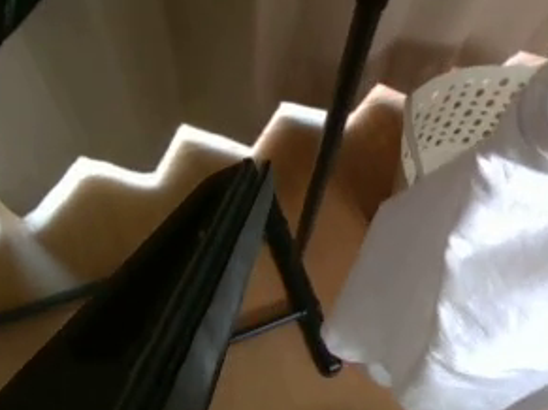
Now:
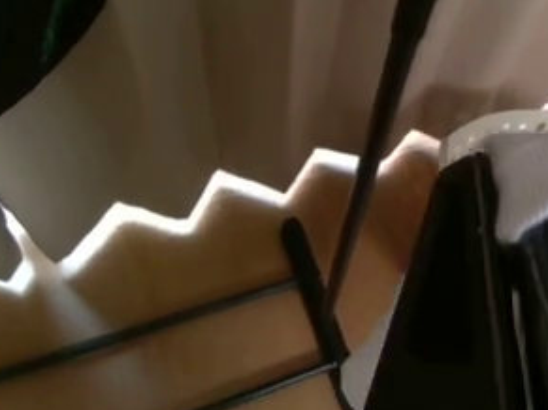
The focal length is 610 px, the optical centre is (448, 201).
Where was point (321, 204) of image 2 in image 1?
[287, 156]
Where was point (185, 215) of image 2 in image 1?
[150, 168]
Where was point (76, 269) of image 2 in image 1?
[41, 223]
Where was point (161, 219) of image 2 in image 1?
[125, 172]
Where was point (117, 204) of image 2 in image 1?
[81, 158]
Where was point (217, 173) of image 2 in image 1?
[182, 128]
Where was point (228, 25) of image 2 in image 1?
out of view
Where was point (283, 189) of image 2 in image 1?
[249, 142]
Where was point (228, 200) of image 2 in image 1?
[194, 153]
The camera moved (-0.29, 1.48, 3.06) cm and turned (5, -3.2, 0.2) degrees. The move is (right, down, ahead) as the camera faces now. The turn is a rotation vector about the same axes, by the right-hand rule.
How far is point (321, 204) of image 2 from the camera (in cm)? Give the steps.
In image 1: (287, 156)
Lens distortion: small
Without the rotation = (287, 156) rotated by (-5, 3.2, -0.2) degrees = (323, 210)
Shift in y = 210 - 204 = 6 px, too small to triangulate
Depth by eye ≈ 120.1 cm
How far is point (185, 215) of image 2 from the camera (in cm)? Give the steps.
In image 1: (150, 168)
Lens distortion: small
Without the rotation = (150, 168) rotated by (-5, 3.2, -0.2) degrees = (191, 222)
Shift in y = 222 - 215 = 7 px, too small to triangulate
Depth by eye ≈ 108.5 cm
